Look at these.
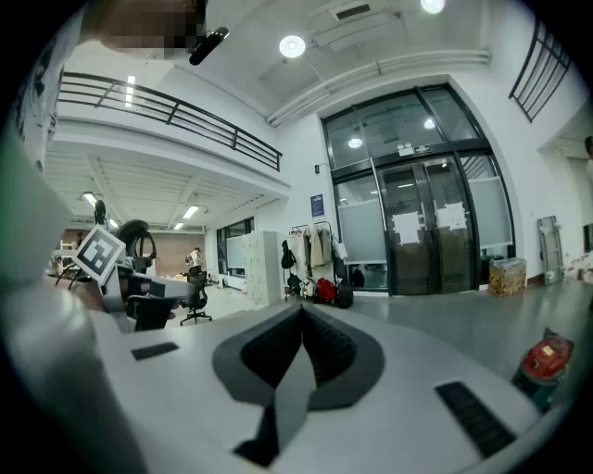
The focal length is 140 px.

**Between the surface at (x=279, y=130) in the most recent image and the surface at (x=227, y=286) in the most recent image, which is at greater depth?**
surface at (x=227, y=286) in the most recent image

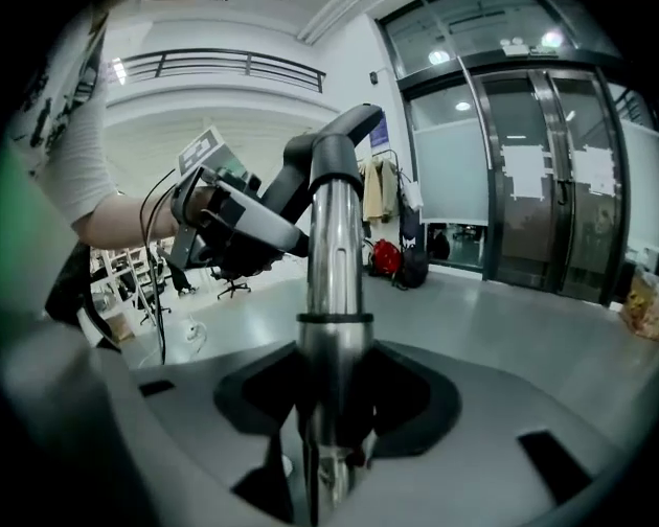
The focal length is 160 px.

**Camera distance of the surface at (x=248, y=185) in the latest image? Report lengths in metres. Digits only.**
0.17

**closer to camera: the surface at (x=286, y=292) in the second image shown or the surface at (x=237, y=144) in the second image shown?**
surface at (x=286, y=292) in the second image shown

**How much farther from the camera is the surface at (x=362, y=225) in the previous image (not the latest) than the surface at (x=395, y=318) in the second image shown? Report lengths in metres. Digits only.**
1.56

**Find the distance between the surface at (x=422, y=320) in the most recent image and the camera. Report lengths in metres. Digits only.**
1.11

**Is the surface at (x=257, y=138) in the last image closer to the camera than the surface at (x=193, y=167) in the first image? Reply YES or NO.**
NO

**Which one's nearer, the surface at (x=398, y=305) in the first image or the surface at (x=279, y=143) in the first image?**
surface at (x=398, y=305) in the first image

